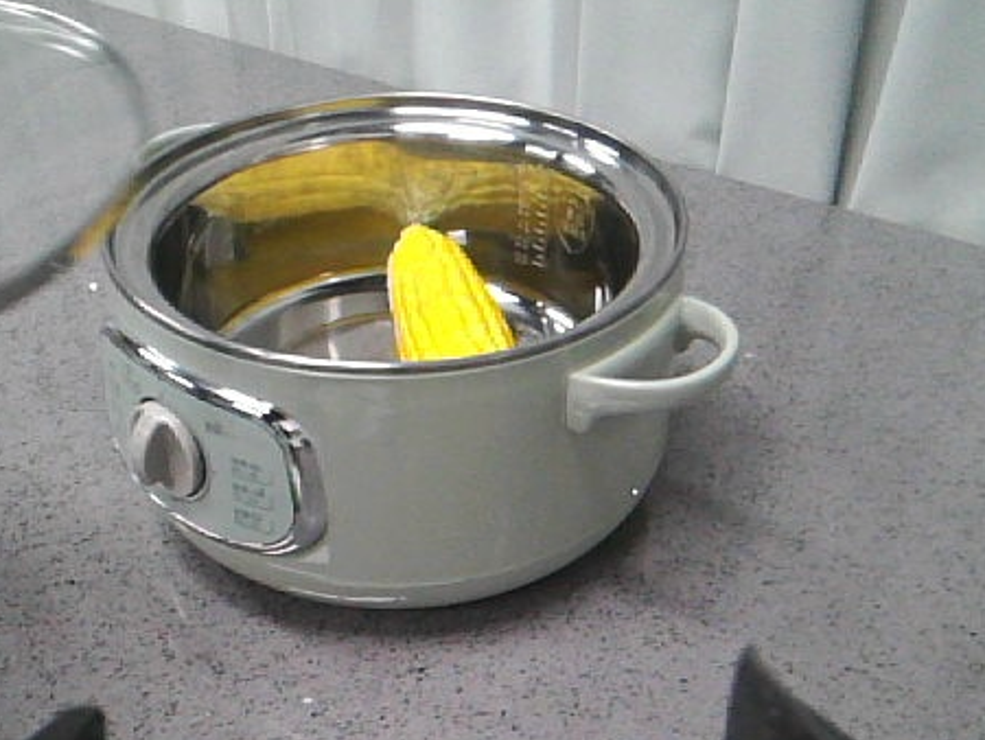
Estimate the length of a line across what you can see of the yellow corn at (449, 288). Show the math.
Real size ≈ 4.5 cm
Edge pixels: (390, 297), (488, 283)
Size in the image = √((488 - 390)² + (297 - 283)²) = 99 px
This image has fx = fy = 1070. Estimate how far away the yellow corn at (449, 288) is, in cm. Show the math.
Distance = focal length × real size / size in the image = 1070 × 4.5 / 99 = 48.6 cm
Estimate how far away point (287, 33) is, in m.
0.95
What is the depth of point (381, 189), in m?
0.54
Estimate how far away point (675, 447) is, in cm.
53.7
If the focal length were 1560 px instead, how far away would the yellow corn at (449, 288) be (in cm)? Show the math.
Distance = focal length × real size / size in the image = 1560 × 4.5 / 99 = 70.9 cm
